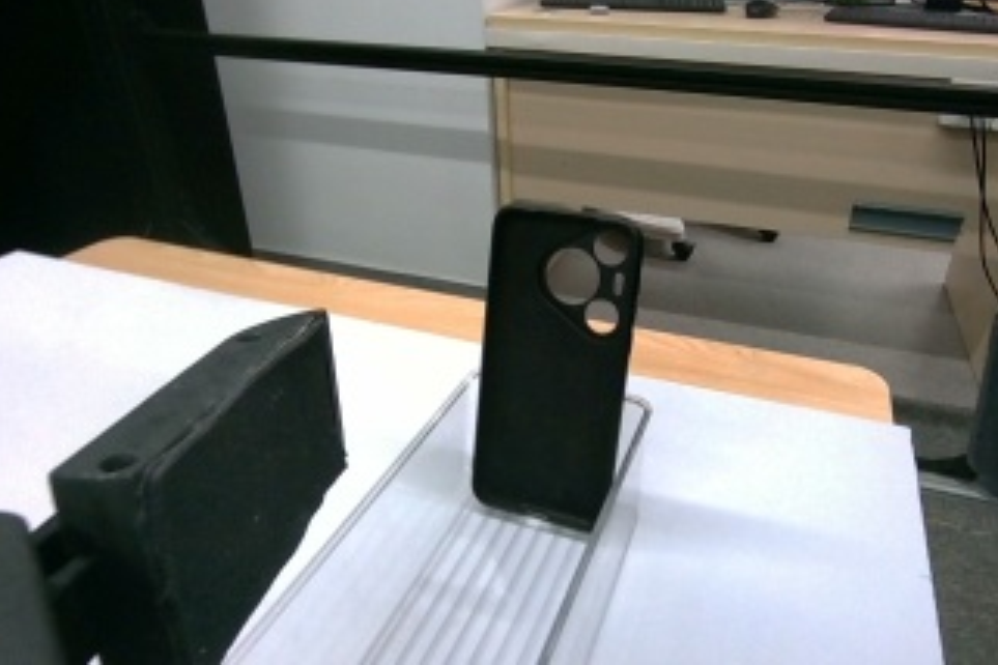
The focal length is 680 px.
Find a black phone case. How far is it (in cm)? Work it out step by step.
Location: (567, 253)
Edge pixels: (533, 514), (571, 212)
Size in pixels = √((571 − 533)² + (514 − 212)²) = 304 px
Actual size ≈ 16.5 cm
Depth = focal length × actual size ÷ size in pixels = 680 × 16.5 ÷ 304 = 36.9 cm
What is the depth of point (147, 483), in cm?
5.8
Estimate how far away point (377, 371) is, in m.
0.490
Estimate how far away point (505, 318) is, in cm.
35.1
